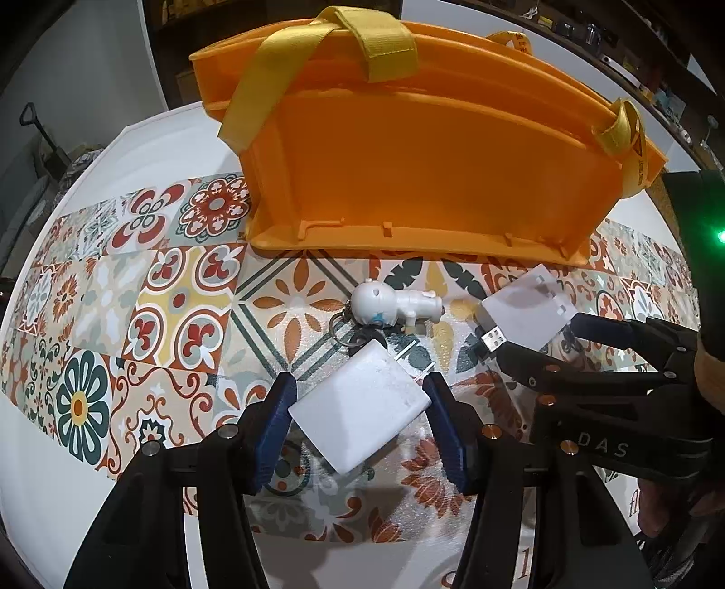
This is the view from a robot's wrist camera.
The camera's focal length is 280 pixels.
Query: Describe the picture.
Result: Black grippers reach over a white table with a colorful tile-patterned covering, where small white items lie in front of an orange container with yellow straps.
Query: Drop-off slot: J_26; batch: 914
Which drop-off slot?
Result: J_26
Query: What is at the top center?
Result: It is an orange plastic container with yellow strap handles.
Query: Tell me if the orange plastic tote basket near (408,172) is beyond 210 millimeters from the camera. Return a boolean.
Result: False
